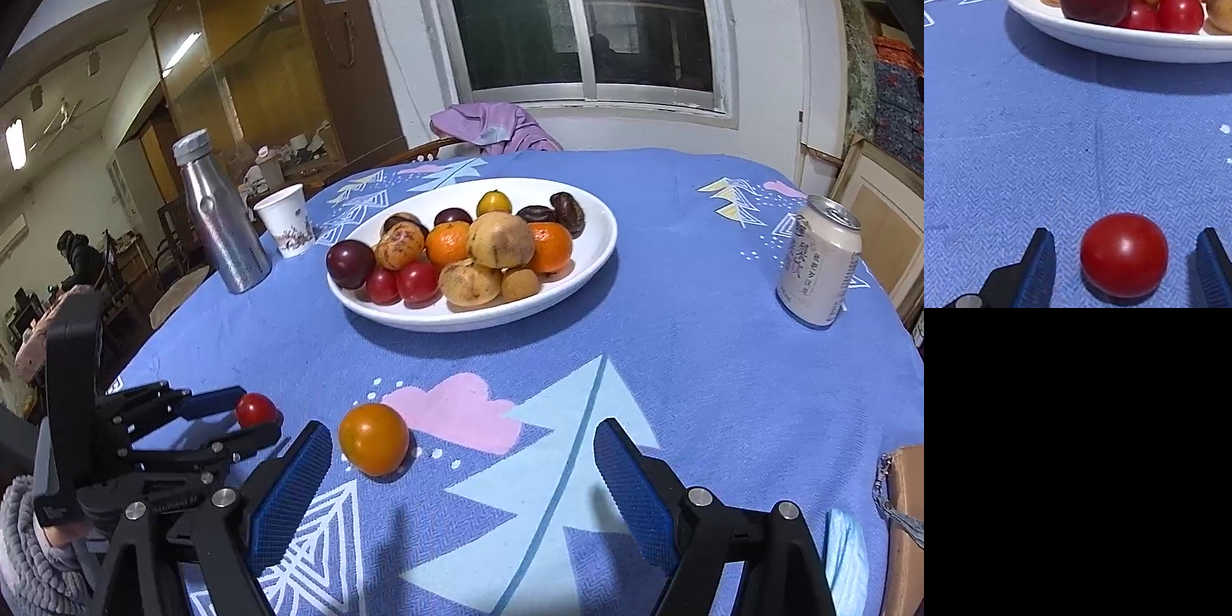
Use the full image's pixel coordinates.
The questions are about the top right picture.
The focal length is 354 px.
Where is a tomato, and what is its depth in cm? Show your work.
Location: (1125, 254)
Opposite edges: (1079, 256), (1168, 256)
Size in the image = 1168 - 1079 = 89 px
Physical size ≈ 3.0 cm
Distance from the camera = focal length × physical size / size in the image = 354 × 3.0 / 89 = 11.9 cm
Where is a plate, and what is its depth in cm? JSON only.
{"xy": [1165, 48], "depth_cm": 17.7}
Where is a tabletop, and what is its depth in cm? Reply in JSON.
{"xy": [958, 146], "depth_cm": 17.5}
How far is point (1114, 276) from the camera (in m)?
0.109
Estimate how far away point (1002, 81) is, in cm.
21.1
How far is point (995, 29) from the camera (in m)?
0.257
